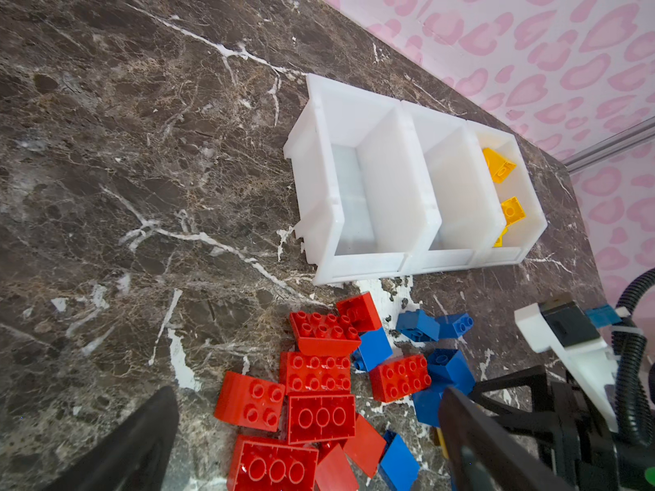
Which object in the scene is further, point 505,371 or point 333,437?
point 505,371

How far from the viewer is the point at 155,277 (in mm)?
213

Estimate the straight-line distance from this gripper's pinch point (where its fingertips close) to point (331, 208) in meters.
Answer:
0.155

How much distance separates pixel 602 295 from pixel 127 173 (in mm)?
885

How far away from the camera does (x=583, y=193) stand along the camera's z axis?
77.3cm

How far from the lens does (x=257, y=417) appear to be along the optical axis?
20.2 cm

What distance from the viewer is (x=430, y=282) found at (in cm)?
37.8

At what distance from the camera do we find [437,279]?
0.386m

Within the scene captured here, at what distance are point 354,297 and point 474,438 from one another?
7.50 inches

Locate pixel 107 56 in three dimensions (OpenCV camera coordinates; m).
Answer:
(-0.207, -0.167, 0.243)

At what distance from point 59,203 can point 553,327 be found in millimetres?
400

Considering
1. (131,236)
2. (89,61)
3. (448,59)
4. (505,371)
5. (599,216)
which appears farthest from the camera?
(599,216)

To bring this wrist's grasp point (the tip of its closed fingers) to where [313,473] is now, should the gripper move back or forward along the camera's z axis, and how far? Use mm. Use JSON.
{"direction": "forward", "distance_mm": 117}

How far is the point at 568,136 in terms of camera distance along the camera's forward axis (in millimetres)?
717

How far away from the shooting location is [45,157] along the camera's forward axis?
0.197 metres

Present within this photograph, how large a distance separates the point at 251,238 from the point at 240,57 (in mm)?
216

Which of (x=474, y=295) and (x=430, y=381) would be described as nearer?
(x=430, y=381)

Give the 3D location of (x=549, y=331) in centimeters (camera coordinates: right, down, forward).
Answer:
(18.0, 6.6, 23.8)

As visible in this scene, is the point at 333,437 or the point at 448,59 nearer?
the point at 333,437

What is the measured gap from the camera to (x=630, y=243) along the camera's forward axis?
2.246ft

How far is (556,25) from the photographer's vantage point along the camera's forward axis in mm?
509

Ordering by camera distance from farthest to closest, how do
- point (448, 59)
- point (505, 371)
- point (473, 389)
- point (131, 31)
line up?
point (448, 59), point (505, 371), point (473, 389), point (131, 31)

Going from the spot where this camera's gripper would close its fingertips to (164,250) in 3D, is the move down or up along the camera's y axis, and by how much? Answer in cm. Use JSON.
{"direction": "up", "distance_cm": 4.6}

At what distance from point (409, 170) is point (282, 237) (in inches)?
5.92

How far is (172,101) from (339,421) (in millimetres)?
323

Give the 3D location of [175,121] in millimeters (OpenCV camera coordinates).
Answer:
(-150, -114, 259)

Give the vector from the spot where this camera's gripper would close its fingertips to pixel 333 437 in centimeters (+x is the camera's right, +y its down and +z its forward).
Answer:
(1.1, 9.8, 13.3)
